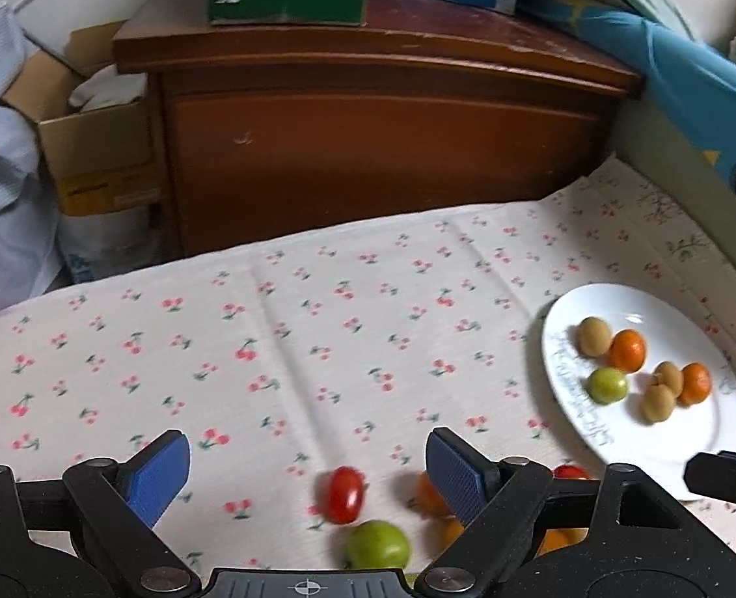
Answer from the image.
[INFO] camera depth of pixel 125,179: 48.9 centimetres
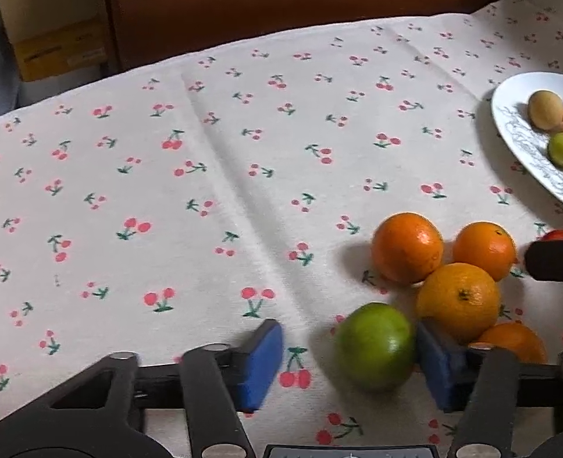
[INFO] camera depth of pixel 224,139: 25.1 centimetres
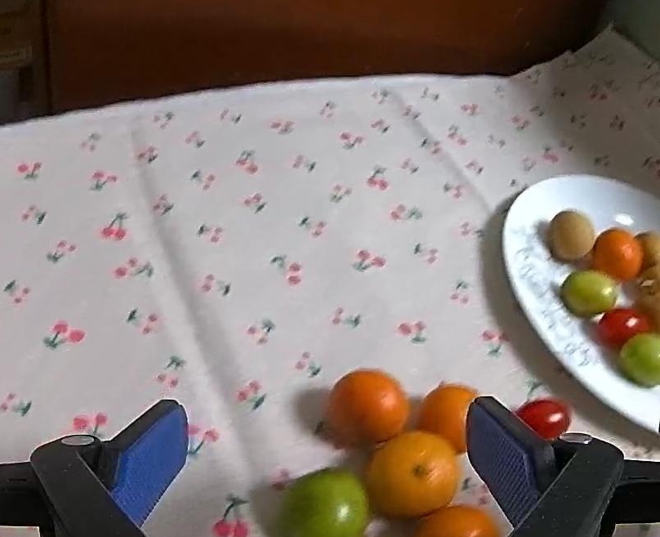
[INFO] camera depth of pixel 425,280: 31.0 centimetres
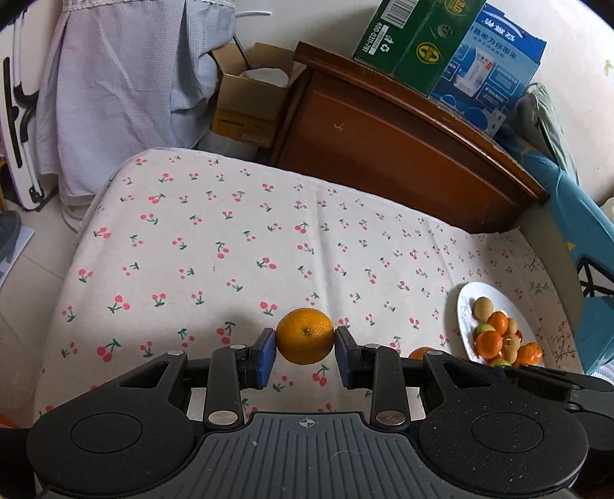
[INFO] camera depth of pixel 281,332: 14.6 centimetres
